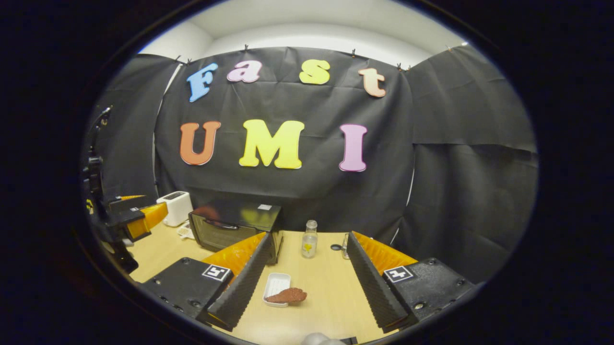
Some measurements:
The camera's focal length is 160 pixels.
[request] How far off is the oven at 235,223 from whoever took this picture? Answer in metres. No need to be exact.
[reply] Roughly 0.45 m.
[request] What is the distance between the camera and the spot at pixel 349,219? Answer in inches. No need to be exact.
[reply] Roughly 34 in.
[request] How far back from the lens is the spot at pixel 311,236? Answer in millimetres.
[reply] Roughly 517 mm.
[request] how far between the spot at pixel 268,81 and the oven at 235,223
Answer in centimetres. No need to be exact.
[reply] Roughly 91 cm.
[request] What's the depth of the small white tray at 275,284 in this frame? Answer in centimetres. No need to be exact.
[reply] Roughly 35 cm.
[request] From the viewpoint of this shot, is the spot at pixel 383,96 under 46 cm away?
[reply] No.
